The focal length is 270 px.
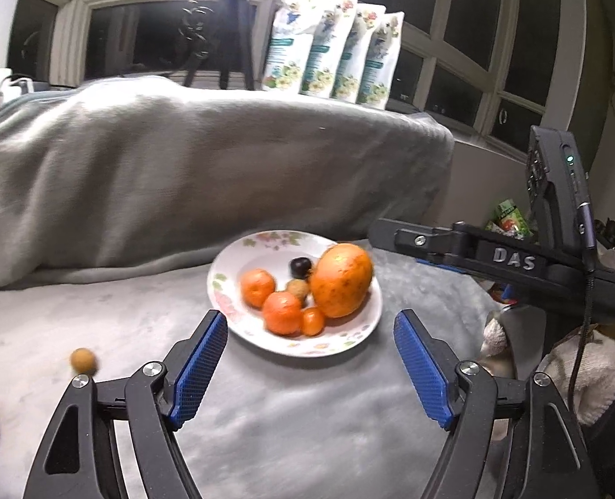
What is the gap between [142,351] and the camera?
0.671 ft

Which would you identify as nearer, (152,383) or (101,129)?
(152,383)

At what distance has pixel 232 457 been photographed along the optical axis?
5.96 inches

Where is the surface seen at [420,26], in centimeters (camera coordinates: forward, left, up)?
(95.2, -57.3, 113.0)

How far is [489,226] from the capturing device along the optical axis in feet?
2.131

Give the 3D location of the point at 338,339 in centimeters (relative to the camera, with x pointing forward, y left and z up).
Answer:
(23.8, -2.8, -8.2)

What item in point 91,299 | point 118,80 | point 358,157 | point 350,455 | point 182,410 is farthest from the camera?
point 358,157

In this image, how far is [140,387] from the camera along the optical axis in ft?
0.207

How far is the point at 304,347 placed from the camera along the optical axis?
0.220 meters

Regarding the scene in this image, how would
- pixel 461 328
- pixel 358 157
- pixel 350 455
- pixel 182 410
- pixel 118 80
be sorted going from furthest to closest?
pixel 358 157
pixel 461 328
pixel 118 80
pixel 350 455
pixel 182 410

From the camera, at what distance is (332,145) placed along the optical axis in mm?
309

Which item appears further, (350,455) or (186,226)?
(186,226)

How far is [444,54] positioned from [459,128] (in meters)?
0.527

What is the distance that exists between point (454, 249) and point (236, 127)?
0.229 metres

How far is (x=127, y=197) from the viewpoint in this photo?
234 millimetres

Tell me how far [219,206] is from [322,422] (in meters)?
0.238

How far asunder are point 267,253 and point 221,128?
15.4 cm

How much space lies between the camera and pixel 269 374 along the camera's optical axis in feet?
0.717

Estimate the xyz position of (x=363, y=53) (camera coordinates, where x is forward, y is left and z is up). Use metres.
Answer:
(0.398, -0.102, 0.357)

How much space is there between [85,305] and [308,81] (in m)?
0.487

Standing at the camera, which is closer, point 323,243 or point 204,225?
point 204,225

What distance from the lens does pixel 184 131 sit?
21.9 centimetres

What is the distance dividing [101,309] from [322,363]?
23.5cm
